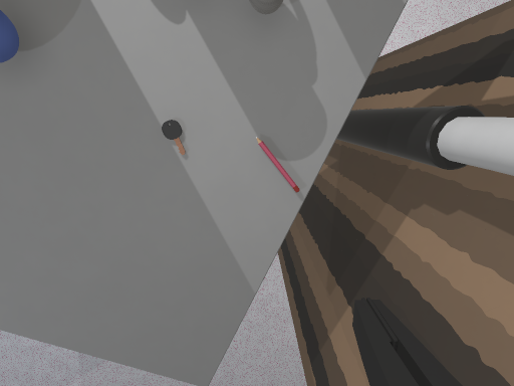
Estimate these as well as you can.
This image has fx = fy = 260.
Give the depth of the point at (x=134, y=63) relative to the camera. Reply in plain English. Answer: I'd estimate 34 centimetres.
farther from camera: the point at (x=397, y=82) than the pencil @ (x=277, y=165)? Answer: yep
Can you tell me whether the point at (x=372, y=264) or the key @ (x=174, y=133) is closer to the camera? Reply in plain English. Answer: That's the key @ (x=174, y=133).
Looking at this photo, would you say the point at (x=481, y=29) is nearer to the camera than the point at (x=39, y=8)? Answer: nope
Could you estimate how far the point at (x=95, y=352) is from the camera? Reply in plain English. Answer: Around 48 centimetres.
